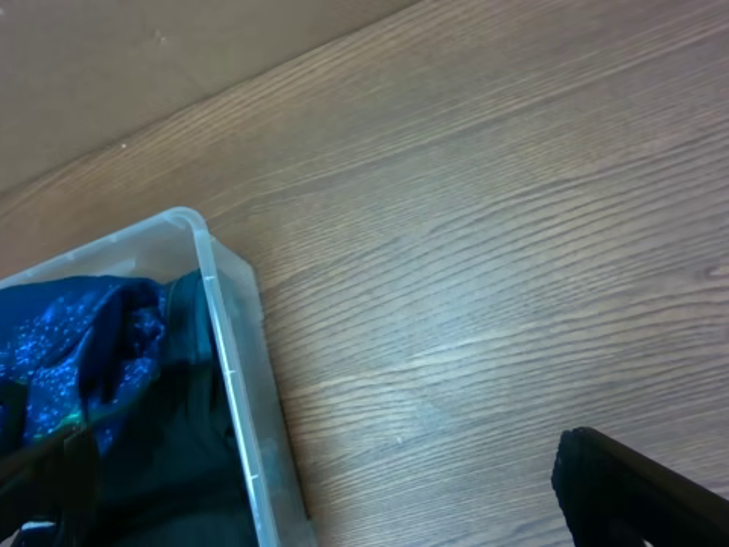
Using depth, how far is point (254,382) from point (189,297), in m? 0.104
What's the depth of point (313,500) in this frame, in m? 0.481
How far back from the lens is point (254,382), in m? 0.444
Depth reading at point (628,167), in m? 0.476
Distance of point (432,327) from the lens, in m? 0.488
